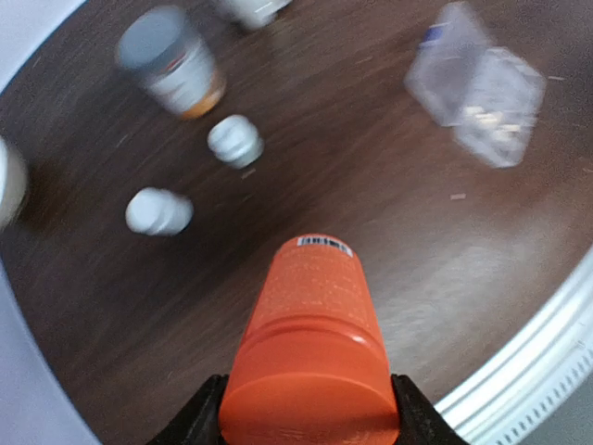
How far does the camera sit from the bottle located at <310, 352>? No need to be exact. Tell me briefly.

Its depth is about 3 inches.

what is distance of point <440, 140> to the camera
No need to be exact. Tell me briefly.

About 10 inches from the camera.

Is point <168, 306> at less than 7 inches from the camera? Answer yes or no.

no

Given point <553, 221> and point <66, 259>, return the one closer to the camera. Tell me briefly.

Point <553, 221> is closer to the camera.

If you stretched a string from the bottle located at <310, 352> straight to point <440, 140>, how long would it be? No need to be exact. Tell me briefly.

Close to 10 inches.

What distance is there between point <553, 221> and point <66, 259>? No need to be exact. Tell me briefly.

Just about 21 inches.

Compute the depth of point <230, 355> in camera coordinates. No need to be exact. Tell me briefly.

Depth: 11 inches.

